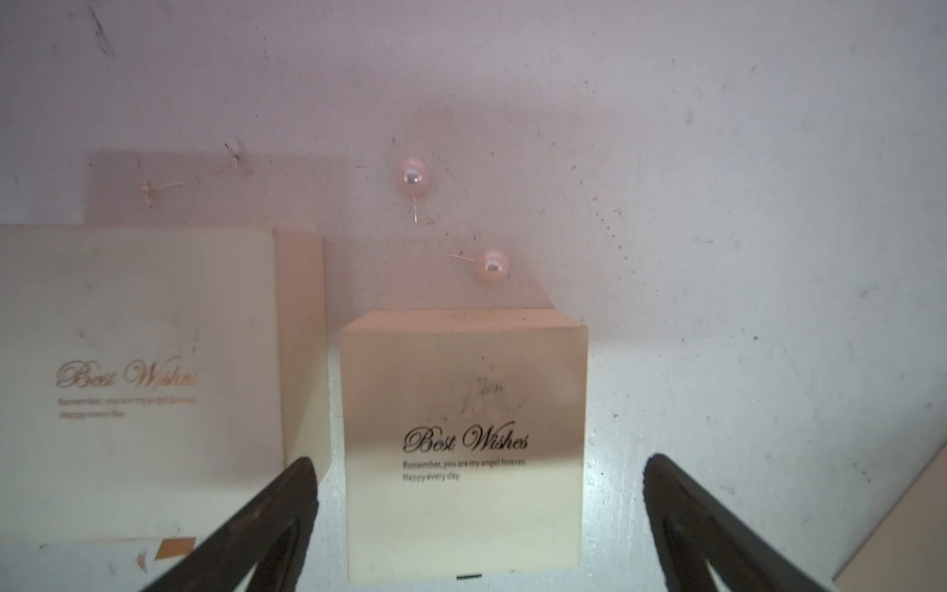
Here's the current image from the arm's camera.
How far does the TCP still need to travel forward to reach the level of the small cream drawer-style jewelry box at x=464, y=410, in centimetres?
1.9 cm along the approach axis.
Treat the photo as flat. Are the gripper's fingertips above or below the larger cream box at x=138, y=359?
The gripper's fingertips appear below the larger cream box at x=138, y=359 in the photo.
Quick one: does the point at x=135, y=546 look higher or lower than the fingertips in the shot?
In the shot, the point at x=135, y=546 appears lower than the fingertips.
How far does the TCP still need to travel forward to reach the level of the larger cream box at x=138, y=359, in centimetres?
1.7 cm along the approach axis.
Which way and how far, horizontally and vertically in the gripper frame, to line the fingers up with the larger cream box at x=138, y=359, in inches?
It's 4.0 in left and 1.0 in up.
